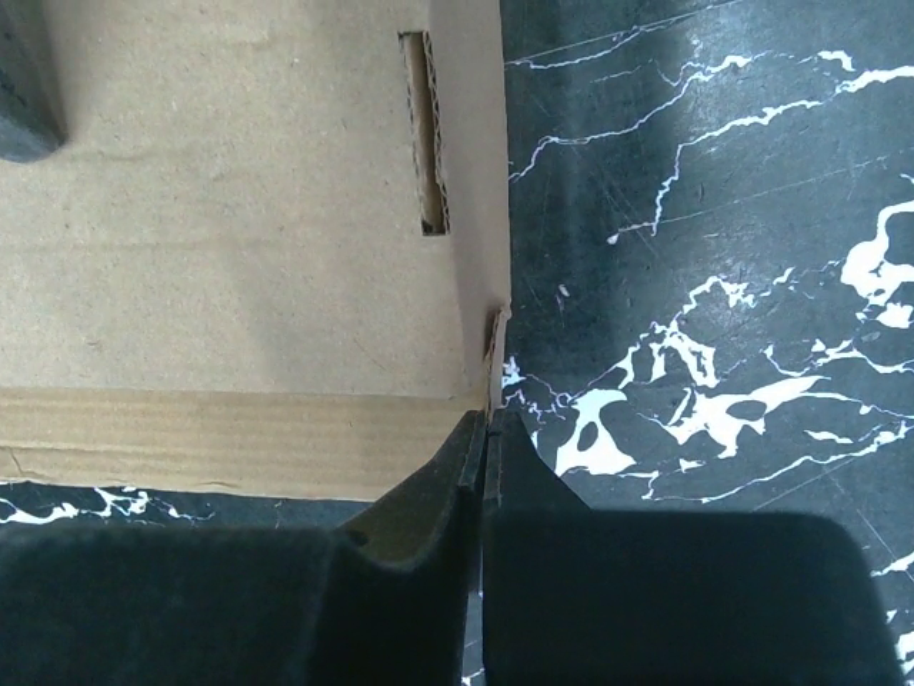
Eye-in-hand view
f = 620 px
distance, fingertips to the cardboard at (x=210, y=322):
2.6 inches
